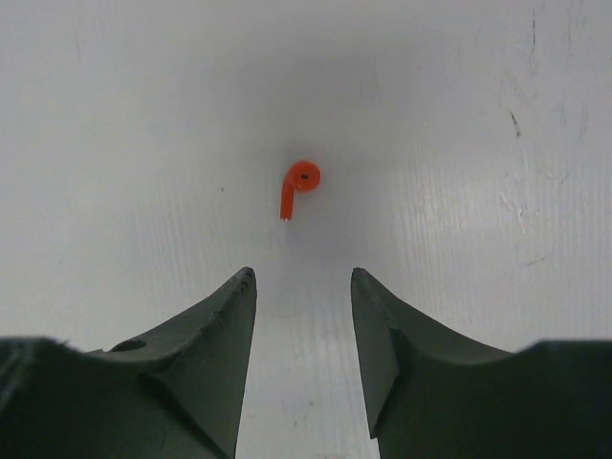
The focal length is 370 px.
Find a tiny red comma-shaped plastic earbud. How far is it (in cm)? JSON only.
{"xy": [302, 177], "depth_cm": 18.8}
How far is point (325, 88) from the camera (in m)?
0.185
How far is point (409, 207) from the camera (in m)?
0.189
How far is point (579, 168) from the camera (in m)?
0.176
